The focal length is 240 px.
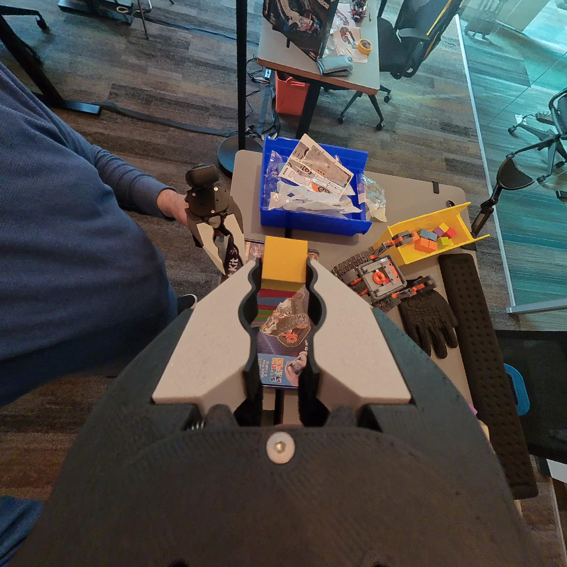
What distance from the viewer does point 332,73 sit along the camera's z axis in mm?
1428

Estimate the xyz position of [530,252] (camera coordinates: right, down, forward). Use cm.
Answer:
(227.7, -28.1, 219.0)

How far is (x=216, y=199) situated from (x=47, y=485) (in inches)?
71.89

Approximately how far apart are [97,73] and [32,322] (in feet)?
8.82

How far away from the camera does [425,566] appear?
0.04 meters

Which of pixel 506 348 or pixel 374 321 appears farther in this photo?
pixel 506 348

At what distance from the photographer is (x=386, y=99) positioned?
2345 millimetres

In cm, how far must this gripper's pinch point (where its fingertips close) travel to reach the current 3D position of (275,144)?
58.5

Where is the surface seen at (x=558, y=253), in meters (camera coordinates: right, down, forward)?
(2.593, -0.282, 2.242)

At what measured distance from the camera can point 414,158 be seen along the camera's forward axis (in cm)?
225.6

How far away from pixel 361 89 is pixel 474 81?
2379 mm

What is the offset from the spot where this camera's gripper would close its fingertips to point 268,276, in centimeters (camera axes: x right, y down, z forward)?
(-0.9, 1.1, -2.3)

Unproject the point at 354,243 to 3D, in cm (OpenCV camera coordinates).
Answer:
(20.3, -11.4, 67.9)

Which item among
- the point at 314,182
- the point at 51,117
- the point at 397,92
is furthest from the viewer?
the point at 397,92

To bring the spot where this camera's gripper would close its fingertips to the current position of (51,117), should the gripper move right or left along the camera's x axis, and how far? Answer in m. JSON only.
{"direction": "left", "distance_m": 0.337}

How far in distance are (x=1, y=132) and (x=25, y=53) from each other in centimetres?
221.3

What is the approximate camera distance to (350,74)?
1454 millimetres

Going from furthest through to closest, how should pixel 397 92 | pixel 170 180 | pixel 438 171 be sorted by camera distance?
pixel 397 92, pixel 438 171, pixel 170 180

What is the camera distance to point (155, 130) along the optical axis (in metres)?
1.88

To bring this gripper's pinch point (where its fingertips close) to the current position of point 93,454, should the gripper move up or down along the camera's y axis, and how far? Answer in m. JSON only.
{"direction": "down", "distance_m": 0.052}

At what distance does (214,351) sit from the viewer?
0.07 metres

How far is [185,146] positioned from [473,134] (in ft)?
9.39

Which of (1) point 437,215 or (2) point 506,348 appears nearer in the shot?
(1) point 437,215

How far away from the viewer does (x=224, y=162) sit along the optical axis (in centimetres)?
181.0

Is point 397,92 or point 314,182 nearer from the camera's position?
point 314,182

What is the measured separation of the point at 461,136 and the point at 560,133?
0.76 meters

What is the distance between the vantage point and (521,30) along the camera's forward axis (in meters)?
3.04
